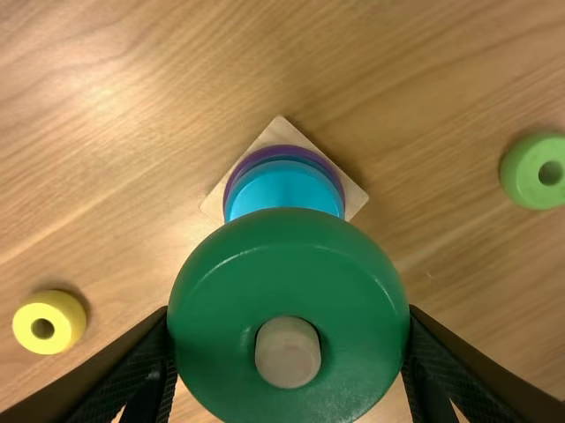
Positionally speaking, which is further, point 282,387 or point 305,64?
point 305,64

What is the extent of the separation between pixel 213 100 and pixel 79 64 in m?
0.093

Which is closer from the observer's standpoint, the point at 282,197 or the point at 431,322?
the point at 431,322

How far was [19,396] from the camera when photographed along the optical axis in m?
0.286

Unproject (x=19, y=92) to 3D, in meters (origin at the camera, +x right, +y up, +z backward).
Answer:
(-0.181, 0.081, -0.233)

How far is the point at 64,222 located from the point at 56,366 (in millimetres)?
125

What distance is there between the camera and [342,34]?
229 millimetres

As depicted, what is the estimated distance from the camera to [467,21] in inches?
9.02

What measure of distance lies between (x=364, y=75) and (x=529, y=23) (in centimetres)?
11.5

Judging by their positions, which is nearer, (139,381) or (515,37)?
(139,381)

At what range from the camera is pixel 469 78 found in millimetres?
237

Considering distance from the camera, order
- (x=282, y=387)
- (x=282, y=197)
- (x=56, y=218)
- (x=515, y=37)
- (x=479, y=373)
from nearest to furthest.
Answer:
(x=479, y=373) < (x=282, y=387) < (x=282, y=197) < (x=515, y=37) < (x=56, y=218)

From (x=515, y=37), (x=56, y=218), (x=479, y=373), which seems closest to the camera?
(x=479, y=373)

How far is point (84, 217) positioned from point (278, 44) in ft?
0.613

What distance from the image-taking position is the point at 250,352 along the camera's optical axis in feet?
0.273

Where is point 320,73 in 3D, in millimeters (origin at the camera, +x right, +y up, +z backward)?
(24, 93, -235)

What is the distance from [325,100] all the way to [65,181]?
195mm

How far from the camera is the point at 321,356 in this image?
3.29 inches

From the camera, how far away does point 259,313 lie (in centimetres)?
8.1

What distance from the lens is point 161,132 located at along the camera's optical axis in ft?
0.792

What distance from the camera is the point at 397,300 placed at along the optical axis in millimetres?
81

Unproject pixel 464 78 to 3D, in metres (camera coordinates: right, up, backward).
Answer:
(0.124, 0.091, -0.237)
